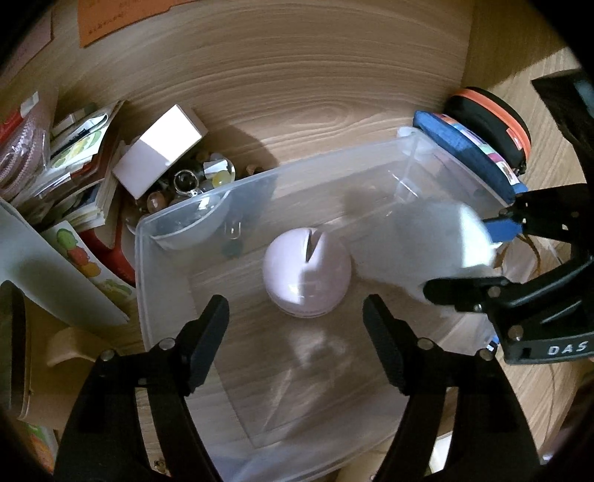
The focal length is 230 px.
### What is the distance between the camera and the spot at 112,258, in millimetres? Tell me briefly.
About 130 mm.

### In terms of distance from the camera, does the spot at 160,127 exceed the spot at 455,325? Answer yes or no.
no

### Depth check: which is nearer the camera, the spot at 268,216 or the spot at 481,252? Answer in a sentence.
The spot at 481,252 is in front.

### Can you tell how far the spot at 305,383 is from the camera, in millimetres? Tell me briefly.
Somewhere near 130 mm.

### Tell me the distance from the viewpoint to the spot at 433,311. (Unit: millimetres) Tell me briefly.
About 156 mm.

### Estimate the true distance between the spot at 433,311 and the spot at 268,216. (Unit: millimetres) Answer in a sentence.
That's roughly 156 mm.

